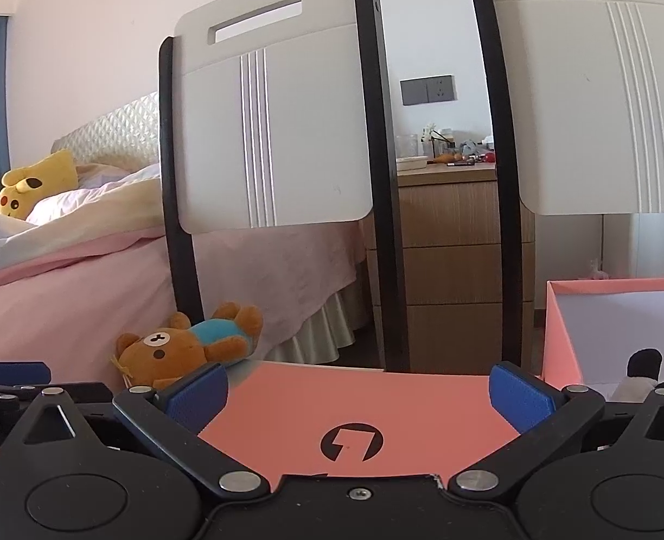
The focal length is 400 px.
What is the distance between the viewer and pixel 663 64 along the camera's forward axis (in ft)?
0.90

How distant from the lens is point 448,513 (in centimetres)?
4.9

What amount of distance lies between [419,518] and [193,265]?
0.60 m

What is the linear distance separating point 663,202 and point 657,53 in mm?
165

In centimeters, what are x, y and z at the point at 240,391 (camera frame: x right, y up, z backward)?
(-9.9, -12.9, -40.9)

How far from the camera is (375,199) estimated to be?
0.44m

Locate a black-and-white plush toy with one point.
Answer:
(644, 374)

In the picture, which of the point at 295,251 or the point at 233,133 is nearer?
the point at 233,133

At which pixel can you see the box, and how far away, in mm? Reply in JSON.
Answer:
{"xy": [655, 284], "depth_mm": 305}

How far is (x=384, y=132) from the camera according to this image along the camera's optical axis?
1.394 ft

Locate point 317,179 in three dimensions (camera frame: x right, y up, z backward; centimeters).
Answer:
(-1.8, 10.8, -47.1)

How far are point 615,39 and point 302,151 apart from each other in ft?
1.27

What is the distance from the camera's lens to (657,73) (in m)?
0.28

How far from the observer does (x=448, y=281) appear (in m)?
0.94

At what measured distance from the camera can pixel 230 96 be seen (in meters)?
0.50

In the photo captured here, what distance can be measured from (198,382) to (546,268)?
1316 millimetres

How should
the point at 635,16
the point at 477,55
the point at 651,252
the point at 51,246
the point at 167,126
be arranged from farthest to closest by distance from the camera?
the point at 477,55
the point at 651,252
the point at 167,126
the point at 51,246
the point at 635,16

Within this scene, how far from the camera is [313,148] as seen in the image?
1.527 ft

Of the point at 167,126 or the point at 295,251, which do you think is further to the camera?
the point at 295,251

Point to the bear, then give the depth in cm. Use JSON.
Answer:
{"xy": [183, 347], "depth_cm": 46.5}
